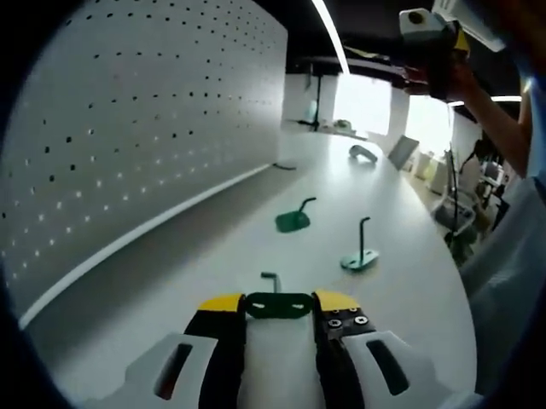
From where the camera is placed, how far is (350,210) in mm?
257

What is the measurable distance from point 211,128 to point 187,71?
9.4 cm

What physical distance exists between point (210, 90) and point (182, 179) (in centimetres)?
12.8

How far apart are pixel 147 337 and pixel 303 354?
105 millimetres

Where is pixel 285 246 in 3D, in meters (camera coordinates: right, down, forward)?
(0.010, 0.038, 0.179)

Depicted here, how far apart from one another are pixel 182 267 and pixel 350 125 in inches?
157.86

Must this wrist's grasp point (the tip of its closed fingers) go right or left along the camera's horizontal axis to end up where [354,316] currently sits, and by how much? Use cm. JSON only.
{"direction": "right", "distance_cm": 4.1}

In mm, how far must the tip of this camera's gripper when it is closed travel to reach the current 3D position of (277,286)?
16

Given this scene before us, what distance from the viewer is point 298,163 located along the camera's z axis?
48.3cm

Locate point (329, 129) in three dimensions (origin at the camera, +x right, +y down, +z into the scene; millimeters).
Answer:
(1012, -1475, 3086)

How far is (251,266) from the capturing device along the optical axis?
152mm

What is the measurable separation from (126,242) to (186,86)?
19.6 centimetres

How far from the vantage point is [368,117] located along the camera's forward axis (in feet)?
13.664

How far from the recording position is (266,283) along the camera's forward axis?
13.7 cm

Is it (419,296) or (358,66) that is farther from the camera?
(358,66)

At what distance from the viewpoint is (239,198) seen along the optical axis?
0.269 m

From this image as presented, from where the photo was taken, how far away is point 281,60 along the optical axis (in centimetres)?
31.6

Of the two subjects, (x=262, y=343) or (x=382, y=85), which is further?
(x=382, y=85)

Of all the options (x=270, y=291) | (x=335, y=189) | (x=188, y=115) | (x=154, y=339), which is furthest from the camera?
(x=335, y=189)

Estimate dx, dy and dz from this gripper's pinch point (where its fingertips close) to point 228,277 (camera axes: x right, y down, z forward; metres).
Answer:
(-0.037, 0.006, 0.014)

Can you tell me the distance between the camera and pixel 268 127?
370 millimetres

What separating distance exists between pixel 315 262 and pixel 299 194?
15.2 centimetres

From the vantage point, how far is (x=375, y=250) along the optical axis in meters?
0.177

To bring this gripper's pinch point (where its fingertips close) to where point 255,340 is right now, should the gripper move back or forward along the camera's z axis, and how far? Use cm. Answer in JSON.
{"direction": "back", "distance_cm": 3.2}

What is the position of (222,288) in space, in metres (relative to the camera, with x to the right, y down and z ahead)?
(-0.042, 0.063, 0.128)

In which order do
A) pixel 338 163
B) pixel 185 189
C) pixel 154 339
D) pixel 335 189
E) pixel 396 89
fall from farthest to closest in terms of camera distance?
1. pixel 396 89
2. pixel 338 163
3. pixel 335 189
4. pixel 185 189
5. pixel 154 339

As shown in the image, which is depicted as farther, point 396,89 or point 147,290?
point 396,89
